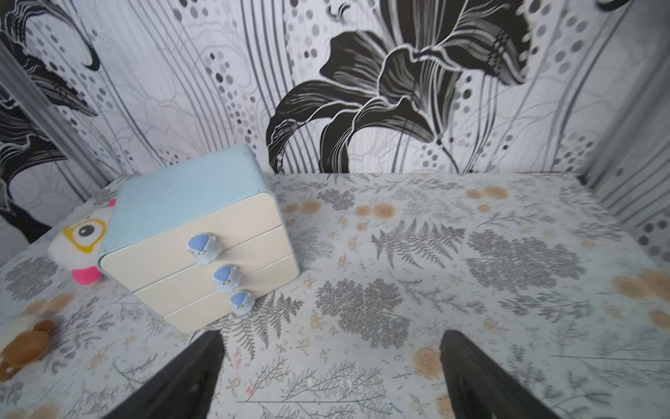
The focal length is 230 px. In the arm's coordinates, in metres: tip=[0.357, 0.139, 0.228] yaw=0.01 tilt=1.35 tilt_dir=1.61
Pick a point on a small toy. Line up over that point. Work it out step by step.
Small toy: at (203, 245)
Where the gripper would land: below the picture
Offset right in the picture ~ -0.140 m
Offset up in the picture ~ 0.119 m
Picture right, in the arm's axes = (cos(yaw), sin(yaw)) = (cos(0.01), sin(0.01)) = (1.000, 0.010)
Picture up, in the arm's axes = (-sin(yaw), cos(yaw)) = (-0.010, 1.000)
Move = offset right * picture right + offset up * picture up = -0.140 * (1.000, 0.010) + 0.119 * (-0.010, 1.000) = (-0.141, 0.118) m
Target = tip + move = (0.357, 0.139) + (-0.141, 0.118) = (0.216, 0.257) m
Length of the move = sqrt((-0.141)**2 + 0.118**2) = 0.184 m
Already lined up (within 0.02 m)? 0.184 >= 0.02, so no
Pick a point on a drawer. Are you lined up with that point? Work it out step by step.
Drawer: at (175, 291)
Where the gripper would land: below the picture
Offset right in the picture ~ -0.200 m
Offset up in the picture ~ 0.112 m
Picture right, in the arm's axes = (cos(yaw), sin(yaw)) = (cos(0.01), sin(0.01)) = (1.000, 0.010)
Picture up, in the arm's axes = (-sin(yaw), cos(yaw)) = (-0.010, 1.000)
Move = offset right * picture right + offset up * picture up = -0.200 * (1.000, 0.010) + 0.112 * (-0.010, 1.000) = (-0.201, 0.110) m
Target = tip + move = (0.357, 0.139) + (-0.201, 0.110) = (0.156, 0.249) m
Length of the move = sqrt((-0.201)**2 + 0.110**2) = 0.229 m
Lined up (within 0.02 m)? 0.229 >= 0.02, so no
